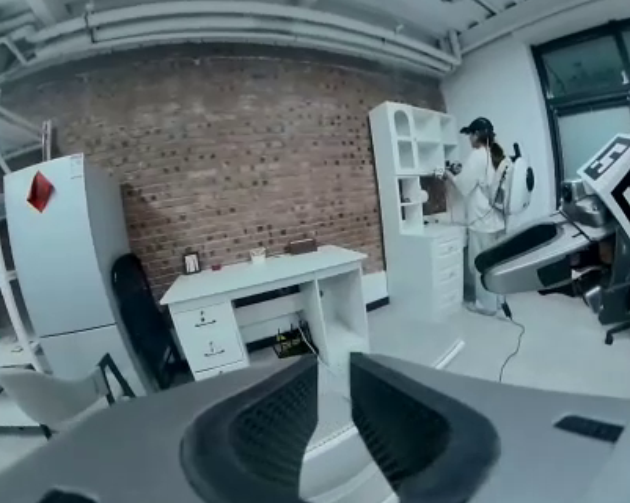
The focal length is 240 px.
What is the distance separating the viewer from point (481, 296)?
1751 millimetres

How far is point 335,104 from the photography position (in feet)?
6.068

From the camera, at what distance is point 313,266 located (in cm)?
141.4

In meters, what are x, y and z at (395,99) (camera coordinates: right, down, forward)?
(0.802, -1.542, 2.065)

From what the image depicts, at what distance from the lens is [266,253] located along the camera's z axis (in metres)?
1.822

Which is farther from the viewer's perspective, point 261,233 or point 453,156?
point 453,156

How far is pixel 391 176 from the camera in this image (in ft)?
6.124

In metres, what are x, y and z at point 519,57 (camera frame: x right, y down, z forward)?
(1.947, -1.863, 1.391)

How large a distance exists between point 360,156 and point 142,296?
6.590 ft

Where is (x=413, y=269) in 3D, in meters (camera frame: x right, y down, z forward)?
(0.815, 0.154, 1.860)

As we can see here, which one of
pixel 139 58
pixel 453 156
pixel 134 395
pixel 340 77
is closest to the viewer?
pixel 134 395

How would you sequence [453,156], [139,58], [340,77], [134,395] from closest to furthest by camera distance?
1. [134,395]
2. [139,58]
3. [340,77]
4. [453,156]

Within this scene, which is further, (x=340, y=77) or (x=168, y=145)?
(x=340, y=77)

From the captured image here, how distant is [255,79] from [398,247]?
1830 mm

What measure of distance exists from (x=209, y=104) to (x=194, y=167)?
19.19 inches

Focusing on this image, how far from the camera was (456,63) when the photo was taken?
179.8 cm

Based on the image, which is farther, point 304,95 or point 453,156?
point 453,156

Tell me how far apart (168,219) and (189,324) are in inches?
31.12

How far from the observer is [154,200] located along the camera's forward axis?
4.809 feet

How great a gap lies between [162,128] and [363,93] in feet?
5.693

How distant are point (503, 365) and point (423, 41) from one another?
122.78 inches

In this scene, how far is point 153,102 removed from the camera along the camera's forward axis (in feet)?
4.390

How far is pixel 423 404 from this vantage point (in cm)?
6.4
